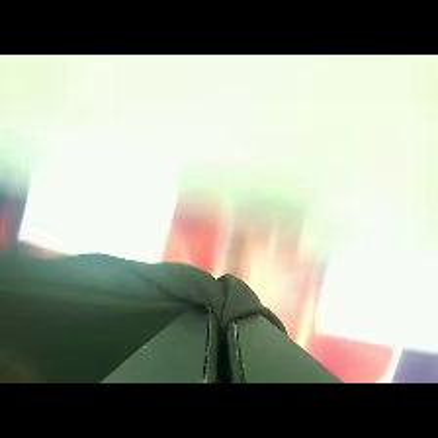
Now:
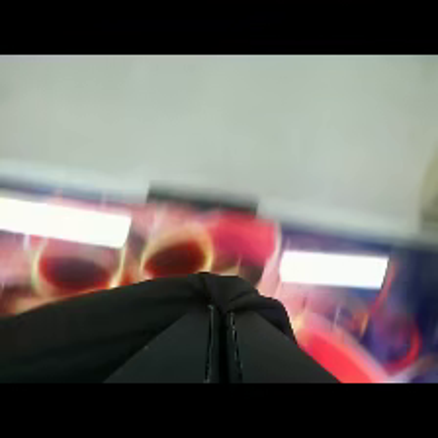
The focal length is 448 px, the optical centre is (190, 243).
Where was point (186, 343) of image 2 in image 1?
on the gripper
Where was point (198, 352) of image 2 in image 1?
on the gripper
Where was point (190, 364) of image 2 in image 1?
on the gripper
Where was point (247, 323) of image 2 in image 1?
on the gripper
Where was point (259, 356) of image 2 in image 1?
on the gripper
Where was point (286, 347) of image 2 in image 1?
on the gripper
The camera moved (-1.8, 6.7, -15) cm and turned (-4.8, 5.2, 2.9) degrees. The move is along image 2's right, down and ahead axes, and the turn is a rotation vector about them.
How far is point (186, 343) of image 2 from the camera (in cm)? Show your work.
Same point in image 1: it moves with the camera, so can't triangulate
Estimated depth ≈ 12.0 cm
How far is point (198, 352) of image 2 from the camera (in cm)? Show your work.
Same point in image 1: it moves with the camera, so can't triangulate
Estimated depth ≈ 11.6 cm
